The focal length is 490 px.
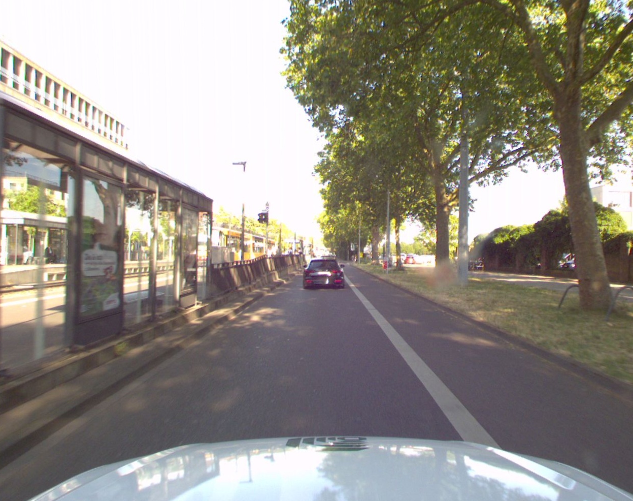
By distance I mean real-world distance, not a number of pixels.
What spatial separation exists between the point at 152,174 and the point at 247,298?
787 cm

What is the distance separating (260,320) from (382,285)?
517 inches

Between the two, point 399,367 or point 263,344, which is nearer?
point 399,367

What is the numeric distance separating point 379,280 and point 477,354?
67.7ft

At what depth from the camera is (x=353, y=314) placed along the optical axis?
478 inches

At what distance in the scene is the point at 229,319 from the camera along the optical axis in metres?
11.6

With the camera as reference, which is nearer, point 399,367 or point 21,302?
point 399,367

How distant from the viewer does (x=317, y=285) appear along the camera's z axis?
23822 millimetres

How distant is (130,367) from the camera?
6.16m

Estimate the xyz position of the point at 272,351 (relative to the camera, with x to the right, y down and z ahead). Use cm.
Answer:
(-68, 154, 759)

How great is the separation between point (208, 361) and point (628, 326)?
7.86 m

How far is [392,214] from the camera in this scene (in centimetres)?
3912

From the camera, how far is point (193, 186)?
474 inches

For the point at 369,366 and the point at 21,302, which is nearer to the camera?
the point at 369,366

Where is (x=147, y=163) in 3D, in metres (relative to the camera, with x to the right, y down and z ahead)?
(-3.12, -1.58, 9.15)

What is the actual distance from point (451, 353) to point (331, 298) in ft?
30.8

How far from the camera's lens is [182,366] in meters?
6.60

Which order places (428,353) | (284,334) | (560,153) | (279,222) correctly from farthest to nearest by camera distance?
(279,222) > (560,153) > (284,334) > (428,353)

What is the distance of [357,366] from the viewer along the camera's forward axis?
6522mm

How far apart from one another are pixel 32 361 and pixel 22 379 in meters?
0.74

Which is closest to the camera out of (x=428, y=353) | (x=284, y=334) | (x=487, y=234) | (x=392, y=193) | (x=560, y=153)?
(x=428, y=353)

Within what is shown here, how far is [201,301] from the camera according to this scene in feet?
37.5

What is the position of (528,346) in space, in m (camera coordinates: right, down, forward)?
(3.31, 1.47, 7.62)
